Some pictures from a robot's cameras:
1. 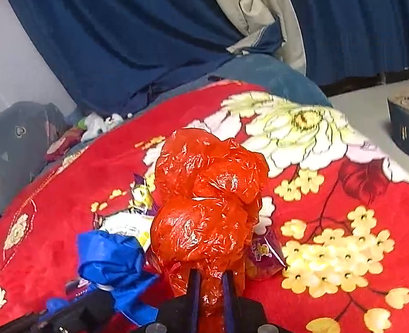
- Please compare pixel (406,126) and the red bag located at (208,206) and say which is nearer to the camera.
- The red bag located at (208,206)
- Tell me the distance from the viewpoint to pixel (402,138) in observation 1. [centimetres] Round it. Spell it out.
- Ninety-seven centimetres
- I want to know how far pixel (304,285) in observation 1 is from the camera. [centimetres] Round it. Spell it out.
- Fifteen centimetres
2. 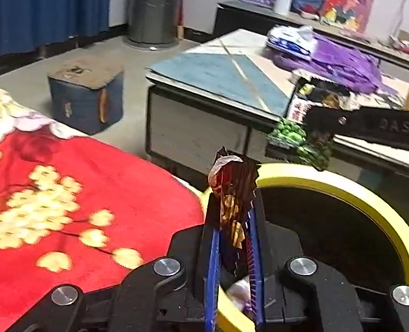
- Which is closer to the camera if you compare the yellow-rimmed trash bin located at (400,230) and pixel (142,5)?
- The yellow-rimmed trash bin located at (400,230)
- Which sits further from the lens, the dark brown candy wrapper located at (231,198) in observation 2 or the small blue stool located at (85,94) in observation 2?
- The small blue stool
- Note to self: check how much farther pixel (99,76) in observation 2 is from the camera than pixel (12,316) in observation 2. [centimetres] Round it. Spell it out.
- One hundred ten centimetres
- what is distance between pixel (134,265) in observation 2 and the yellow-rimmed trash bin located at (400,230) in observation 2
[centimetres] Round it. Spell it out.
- Thirty-two centimetres
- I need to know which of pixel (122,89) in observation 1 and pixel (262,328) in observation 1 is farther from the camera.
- Pixel (122,89) in observation 1
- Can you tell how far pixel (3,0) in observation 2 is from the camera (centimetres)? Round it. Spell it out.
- One hundred thirty-nine centimetres
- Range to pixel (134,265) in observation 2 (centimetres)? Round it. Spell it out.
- Twenty-one centimetres
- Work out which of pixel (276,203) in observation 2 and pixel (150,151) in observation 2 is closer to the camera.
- Pixel (276,203) in observation 2
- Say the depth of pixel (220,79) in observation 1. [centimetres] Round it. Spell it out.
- One hundred seventeen centimetres
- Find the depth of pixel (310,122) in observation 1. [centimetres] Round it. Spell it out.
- Thirty centimetres
